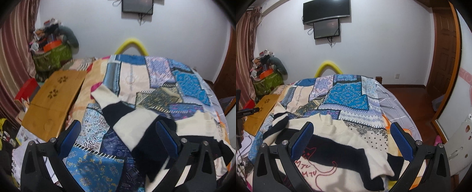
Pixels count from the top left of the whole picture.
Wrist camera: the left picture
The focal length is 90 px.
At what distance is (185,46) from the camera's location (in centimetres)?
101.7

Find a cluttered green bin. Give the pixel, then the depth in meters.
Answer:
(51,57), 0.901 meters

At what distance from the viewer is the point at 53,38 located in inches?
31.92

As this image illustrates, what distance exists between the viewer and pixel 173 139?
0.230 ft

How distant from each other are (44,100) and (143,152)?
554 mm

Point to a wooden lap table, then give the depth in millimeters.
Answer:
(53, 102), 403 millimeters

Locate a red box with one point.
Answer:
(28, 90)

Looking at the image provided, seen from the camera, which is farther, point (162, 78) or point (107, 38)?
point (107, 38)

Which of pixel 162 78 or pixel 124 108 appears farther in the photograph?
pixel 162 78

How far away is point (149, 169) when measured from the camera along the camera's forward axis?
14.1cm

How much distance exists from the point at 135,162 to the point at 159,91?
1.106 feet

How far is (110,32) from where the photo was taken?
1.064 meters

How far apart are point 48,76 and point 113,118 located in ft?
4.850

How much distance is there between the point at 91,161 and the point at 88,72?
1.592ft

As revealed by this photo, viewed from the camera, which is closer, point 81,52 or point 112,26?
point 112,26

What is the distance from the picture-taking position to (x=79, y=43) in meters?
1.186

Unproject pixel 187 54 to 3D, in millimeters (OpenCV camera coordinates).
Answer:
(1192, -698, 1109)

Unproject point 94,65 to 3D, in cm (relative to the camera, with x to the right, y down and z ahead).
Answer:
(-16.0, -19.8, 56.5)

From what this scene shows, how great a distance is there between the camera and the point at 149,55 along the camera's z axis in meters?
1.268

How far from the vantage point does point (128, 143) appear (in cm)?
21.5
